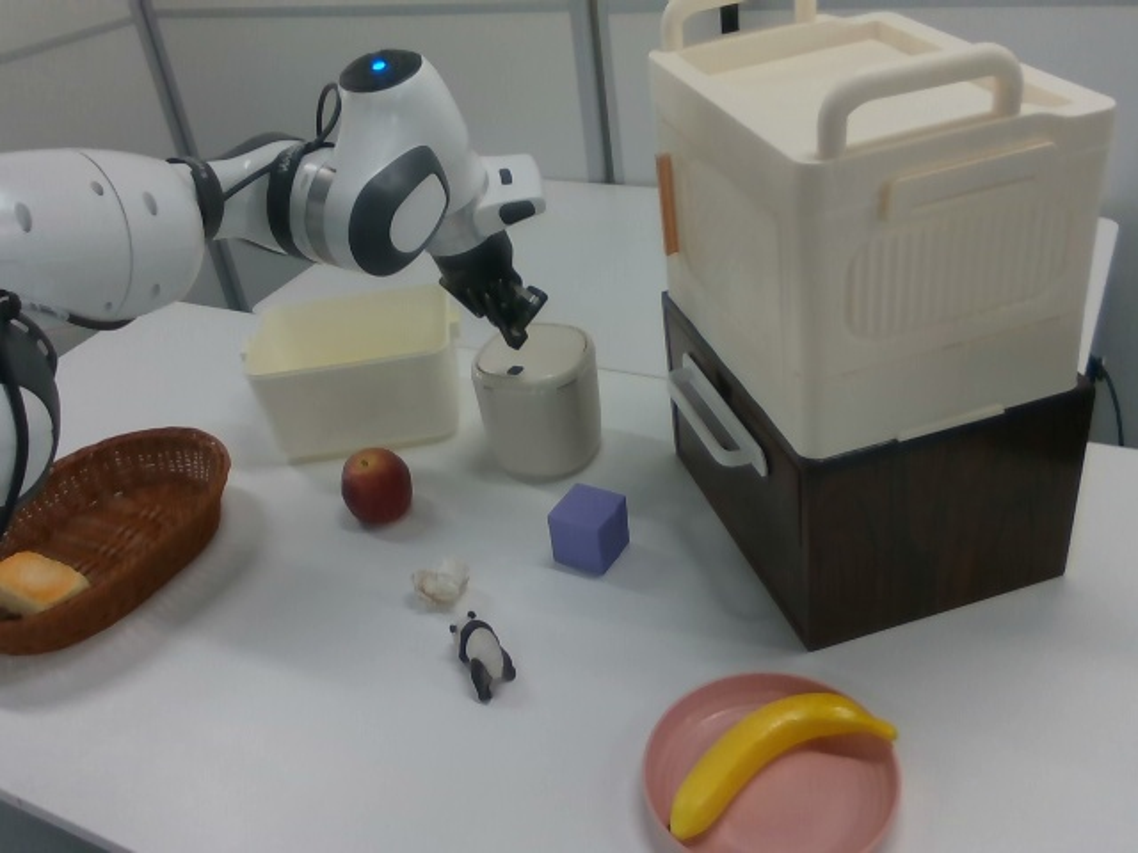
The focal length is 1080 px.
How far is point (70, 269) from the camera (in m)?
0.623
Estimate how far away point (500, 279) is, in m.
1.027
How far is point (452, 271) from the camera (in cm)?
100.9
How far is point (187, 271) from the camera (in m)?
0.694
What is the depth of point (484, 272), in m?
1.011
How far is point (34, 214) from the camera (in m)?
0.605
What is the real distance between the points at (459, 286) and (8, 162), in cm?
46.4
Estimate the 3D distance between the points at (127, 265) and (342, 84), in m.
0.287
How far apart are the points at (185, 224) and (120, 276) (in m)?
0.056
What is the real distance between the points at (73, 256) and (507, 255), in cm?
46.5
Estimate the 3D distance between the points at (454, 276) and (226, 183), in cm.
23.4
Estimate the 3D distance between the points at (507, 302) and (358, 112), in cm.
26.8
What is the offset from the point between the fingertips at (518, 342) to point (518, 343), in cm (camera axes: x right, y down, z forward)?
0.1, 0.3, -1.3
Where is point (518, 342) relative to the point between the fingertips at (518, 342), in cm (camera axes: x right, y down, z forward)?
0.1, 0.1, -1.6
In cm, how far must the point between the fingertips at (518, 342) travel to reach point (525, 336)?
1.7
